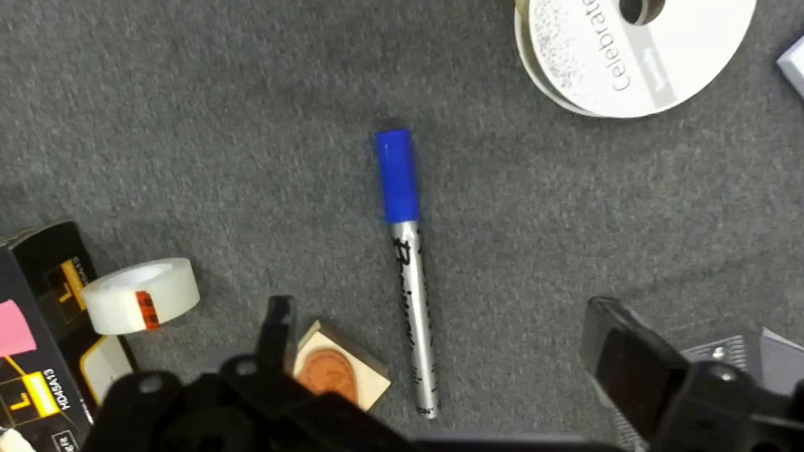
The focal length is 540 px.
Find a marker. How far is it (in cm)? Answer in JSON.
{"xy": [394, 145], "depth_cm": 26.3}
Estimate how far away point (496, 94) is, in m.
0.27
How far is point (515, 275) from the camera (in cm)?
29.7
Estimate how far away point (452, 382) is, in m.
0.32
